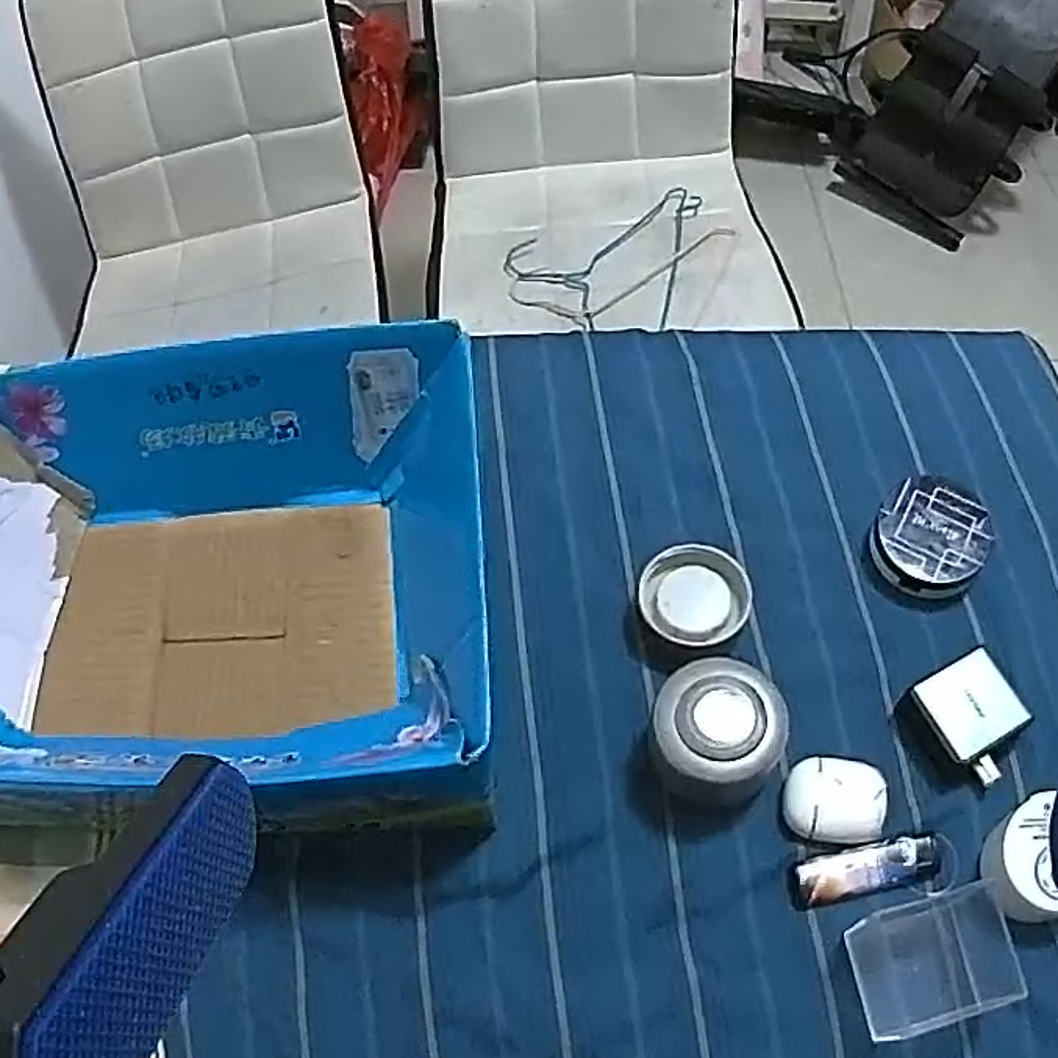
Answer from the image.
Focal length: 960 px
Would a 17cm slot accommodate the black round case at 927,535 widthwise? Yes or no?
yes
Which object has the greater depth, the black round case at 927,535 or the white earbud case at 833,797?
black round case
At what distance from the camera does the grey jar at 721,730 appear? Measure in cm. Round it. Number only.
48
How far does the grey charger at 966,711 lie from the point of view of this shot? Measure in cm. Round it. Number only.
51
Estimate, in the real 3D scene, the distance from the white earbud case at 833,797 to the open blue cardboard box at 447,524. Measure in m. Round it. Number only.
0.25
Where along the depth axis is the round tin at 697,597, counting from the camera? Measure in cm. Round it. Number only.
55
